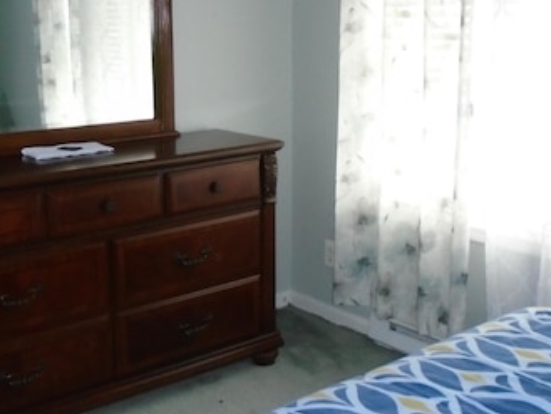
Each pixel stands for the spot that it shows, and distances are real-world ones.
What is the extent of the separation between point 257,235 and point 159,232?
19.6 inches

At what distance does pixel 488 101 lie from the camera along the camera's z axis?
293 cm

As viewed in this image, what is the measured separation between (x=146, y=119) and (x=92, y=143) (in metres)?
0.32

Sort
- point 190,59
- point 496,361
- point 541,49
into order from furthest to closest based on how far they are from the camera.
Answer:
point 190,59 → point 541,49 → point 496,361

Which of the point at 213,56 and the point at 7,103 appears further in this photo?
the point at 213,56

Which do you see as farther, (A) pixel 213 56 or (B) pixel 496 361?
(A) pixel 213 56

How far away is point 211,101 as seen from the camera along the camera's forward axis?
3586 millimetres

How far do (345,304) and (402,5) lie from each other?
1.43 meters

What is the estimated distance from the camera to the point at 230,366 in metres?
3.34

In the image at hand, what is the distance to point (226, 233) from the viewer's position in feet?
10.3

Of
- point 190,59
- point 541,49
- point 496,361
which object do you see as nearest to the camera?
point 496,361

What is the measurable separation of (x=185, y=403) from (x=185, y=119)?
123cm

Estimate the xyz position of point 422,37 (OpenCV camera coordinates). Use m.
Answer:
(0.59, -0.68, 3.14)

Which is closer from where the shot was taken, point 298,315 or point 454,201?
point 454,201

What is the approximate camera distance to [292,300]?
4.10m

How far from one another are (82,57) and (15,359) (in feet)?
3.90

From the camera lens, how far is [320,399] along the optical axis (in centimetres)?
171

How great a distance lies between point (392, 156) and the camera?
10.9 feet

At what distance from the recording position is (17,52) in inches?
113

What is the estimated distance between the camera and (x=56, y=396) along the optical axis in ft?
8.98

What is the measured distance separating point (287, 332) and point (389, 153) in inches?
40.1

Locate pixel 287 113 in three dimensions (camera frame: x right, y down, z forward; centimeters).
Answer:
(6, -47, 390)

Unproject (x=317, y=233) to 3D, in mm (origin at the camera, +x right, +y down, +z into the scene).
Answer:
(205, 130, 3909)
